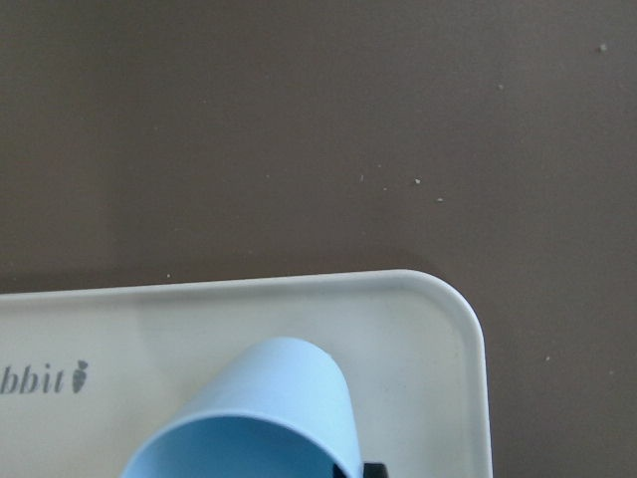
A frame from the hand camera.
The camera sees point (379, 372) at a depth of 21 centimetres.
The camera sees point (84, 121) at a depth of 23 centimetres.
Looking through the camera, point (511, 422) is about 21 centimetres away.
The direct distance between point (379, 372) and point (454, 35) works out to 16 centimetres.
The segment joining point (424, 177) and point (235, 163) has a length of 9 centimetres.
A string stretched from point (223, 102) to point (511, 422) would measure 20 centimetres.
